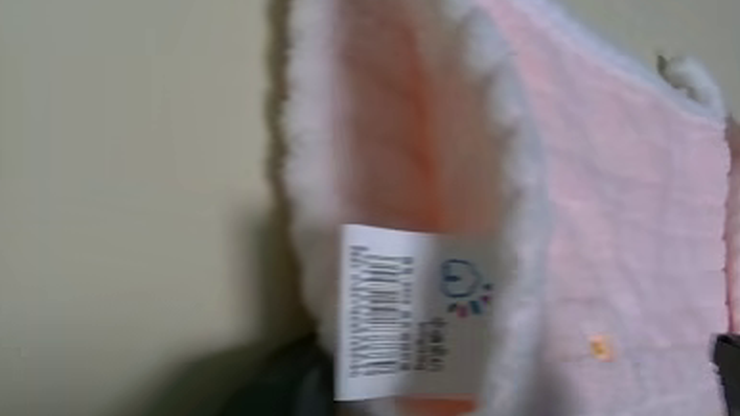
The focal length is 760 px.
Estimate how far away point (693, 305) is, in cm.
26.3
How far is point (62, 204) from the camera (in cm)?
9.9
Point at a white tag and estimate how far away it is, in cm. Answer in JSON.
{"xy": [413, 313], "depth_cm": 12.3}
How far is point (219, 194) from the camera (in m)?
0.12
